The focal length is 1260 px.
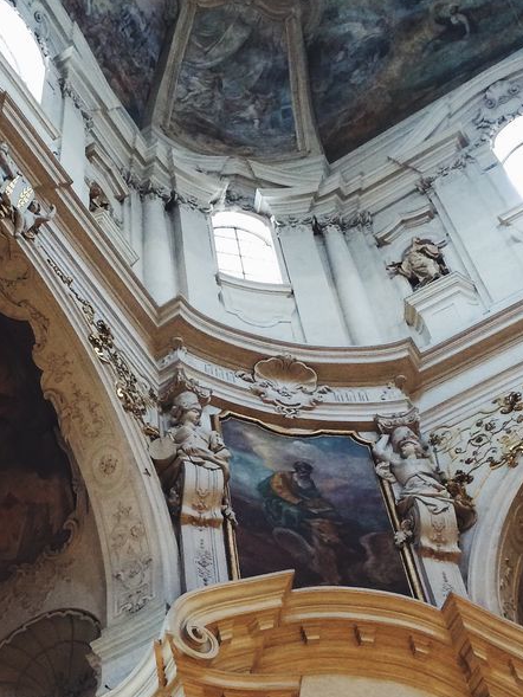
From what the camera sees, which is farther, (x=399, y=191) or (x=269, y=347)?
(x=399, y=191)

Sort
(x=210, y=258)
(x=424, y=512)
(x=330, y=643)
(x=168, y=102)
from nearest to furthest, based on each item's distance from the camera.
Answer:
(x=330, y=643) < (x=424, y=512) < (x=210, y=258) < (x=168, y=102)

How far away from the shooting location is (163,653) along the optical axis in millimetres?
8593

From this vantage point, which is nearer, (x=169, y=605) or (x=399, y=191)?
(x=169, y=605)

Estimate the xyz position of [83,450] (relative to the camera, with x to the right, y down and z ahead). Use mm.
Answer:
(-1518, 867, 10655)

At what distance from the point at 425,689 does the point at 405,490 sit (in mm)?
2462

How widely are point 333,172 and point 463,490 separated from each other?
22.1 feet

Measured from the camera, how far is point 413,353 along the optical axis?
42.7 feet

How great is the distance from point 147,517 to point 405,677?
8.04 feet

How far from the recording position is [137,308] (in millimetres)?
12216

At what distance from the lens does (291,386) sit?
1255 cm

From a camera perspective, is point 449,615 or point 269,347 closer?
point 449,615

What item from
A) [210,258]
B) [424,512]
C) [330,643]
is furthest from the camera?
[210,258]

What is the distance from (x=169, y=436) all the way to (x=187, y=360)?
1166 mm

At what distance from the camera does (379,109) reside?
59.0 ft

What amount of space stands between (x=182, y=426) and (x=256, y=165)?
655 centimetres

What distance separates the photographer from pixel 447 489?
11681 mm

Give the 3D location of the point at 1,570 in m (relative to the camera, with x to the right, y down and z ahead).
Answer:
(-2.30, 1.97, 10.94)

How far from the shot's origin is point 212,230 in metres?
15.2

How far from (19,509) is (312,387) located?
3.32 m

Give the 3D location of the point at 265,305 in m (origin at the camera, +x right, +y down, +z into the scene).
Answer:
(0.04, -0.47, 14.16)

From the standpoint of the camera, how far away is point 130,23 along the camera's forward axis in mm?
17025

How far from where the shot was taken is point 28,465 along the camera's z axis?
430 inches
